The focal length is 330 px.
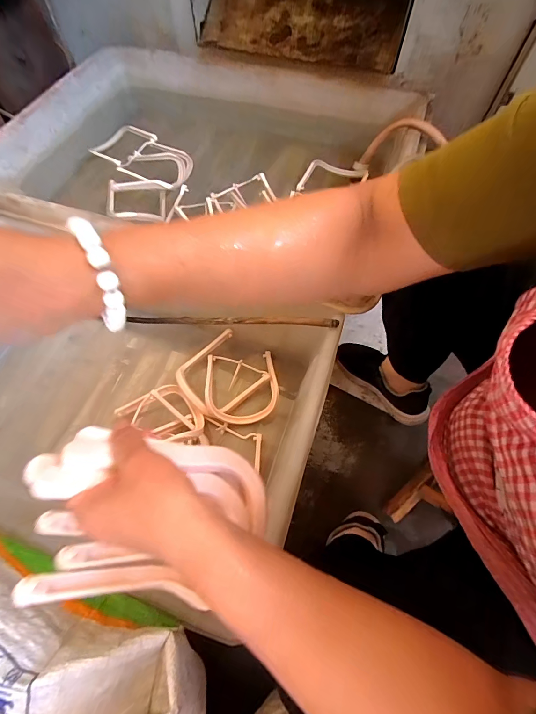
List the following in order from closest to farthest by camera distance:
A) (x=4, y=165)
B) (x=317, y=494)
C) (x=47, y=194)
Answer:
(x=317, y=494) < (x=4, y=165) < (x=47, y=194)

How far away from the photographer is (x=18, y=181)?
36.71 inches

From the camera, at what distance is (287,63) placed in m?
1.075

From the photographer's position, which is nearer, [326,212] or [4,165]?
[326,212]

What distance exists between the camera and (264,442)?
2.554ft

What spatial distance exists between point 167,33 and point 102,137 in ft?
1.373

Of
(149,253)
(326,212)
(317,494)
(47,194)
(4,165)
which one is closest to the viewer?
(149,253)

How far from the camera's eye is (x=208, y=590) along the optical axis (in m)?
0.199

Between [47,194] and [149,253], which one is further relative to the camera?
[47,194]

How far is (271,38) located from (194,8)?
0.922ft

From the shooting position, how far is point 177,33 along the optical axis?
1.126 meters

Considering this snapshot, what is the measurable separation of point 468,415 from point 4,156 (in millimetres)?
1258

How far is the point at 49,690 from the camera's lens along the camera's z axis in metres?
0.265

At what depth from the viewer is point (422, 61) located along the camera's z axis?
95.2 cm

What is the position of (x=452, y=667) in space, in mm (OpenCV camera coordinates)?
(112, 190, 198)

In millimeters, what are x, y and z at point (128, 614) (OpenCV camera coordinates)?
(-173, 318, 388)

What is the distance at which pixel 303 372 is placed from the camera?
834mm

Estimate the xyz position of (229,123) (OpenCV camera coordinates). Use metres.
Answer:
(-0.135, -0.806, 1.154)

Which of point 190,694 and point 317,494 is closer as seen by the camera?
point 190,694

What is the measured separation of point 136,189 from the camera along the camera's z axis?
91.9 cm

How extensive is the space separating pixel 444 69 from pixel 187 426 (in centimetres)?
121.2

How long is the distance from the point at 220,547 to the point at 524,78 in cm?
125.0

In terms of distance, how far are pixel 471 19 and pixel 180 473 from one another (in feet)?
4.139
